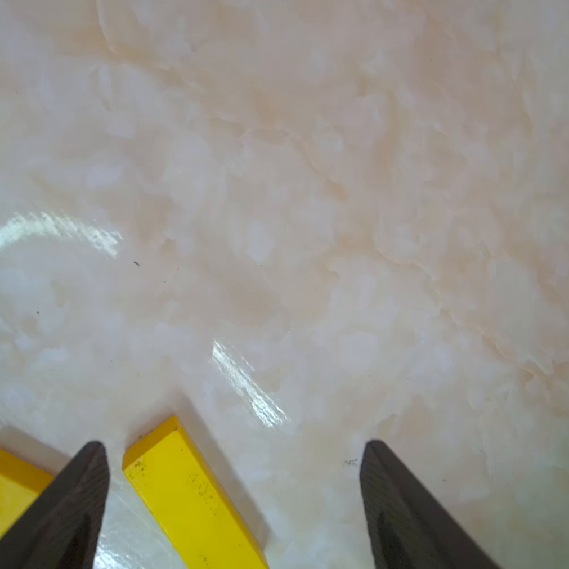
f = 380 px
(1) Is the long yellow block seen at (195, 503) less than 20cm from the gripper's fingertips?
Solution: yes
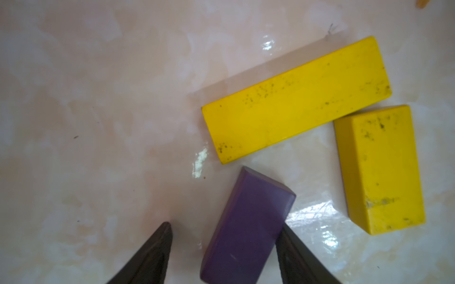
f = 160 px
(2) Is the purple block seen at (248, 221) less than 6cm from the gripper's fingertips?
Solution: yes
